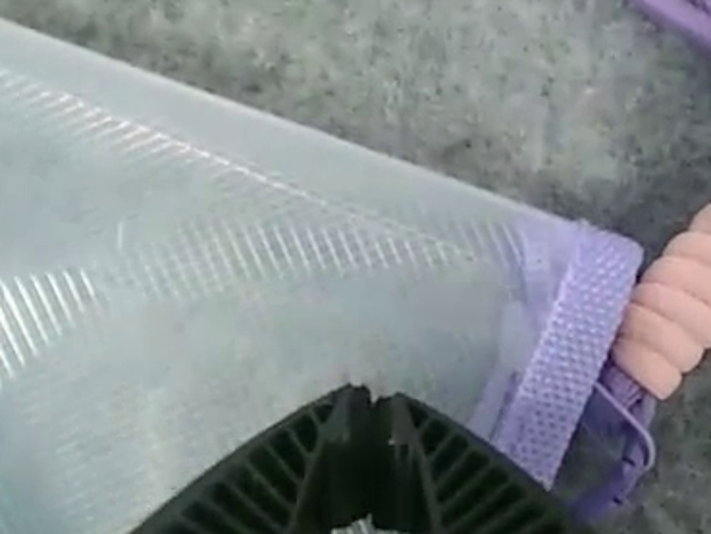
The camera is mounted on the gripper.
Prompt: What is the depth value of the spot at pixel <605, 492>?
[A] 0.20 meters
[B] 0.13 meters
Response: B

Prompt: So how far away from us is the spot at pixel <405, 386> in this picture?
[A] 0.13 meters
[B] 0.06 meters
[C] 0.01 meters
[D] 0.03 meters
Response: A

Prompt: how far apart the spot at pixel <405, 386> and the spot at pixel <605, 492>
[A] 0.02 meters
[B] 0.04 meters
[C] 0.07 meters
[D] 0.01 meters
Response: B

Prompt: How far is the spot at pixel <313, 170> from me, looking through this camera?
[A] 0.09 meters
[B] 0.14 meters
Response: B

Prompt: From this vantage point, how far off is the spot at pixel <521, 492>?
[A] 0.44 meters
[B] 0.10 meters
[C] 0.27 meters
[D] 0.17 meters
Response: B

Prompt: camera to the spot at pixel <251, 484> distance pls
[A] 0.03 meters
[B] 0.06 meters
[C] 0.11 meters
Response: C

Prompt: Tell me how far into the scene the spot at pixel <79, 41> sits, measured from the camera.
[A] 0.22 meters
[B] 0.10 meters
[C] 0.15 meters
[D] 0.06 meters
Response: C

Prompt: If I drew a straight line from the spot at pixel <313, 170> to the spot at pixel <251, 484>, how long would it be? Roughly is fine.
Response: 0.05 meters

